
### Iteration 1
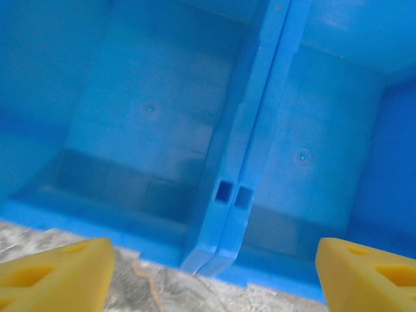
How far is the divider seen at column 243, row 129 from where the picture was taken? That's 133 mm.
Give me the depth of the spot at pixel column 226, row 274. It's roughly 185 mm from the lens.
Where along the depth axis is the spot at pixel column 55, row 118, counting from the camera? It's roughly 205 mm from the lens.

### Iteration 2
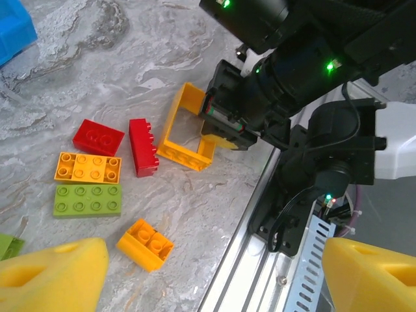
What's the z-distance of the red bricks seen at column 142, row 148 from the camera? Estimated at 291 mm.
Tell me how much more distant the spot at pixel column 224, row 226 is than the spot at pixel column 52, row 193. 43 mm, approximately.
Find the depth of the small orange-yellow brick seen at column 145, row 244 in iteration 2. Its depth is about 260 mm.

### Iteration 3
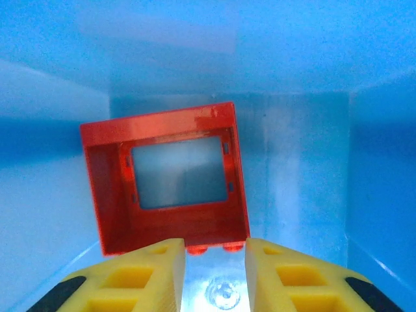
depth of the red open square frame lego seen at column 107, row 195 117 mm.

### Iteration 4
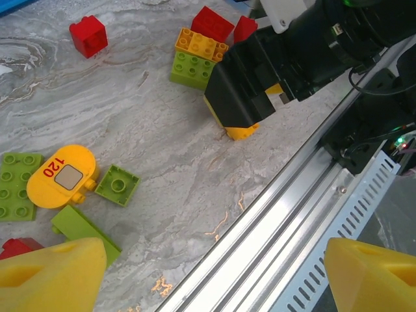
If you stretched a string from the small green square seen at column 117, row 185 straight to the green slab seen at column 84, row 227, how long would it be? Around 49 mm.
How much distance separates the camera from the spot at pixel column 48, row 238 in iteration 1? Maybe 227 mm.
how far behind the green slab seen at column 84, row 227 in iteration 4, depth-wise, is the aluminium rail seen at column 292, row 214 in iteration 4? Something like 90 mm.
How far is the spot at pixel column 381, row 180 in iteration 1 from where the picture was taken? Somewhere near 224 mm.
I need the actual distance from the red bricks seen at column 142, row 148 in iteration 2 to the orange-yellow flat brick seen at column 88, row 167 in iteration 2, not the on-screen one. My estimate is 61 mm.
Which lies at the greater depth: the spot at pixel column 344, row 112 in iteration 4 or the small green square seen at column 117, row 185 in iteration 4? the spot at pixel column 344, row 112 in iteration 4
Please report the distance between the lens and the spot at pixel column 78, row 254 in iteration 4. It's 77 mm away.
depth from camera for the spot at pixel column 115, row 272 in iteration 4 Estimated at 244 mm.
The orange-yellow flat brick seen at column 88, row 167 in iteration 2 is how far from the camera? Close to 275 mm.
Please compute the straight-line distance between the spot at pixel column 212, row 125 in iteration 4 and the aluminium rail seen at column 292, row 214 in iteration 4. approx 146 mm
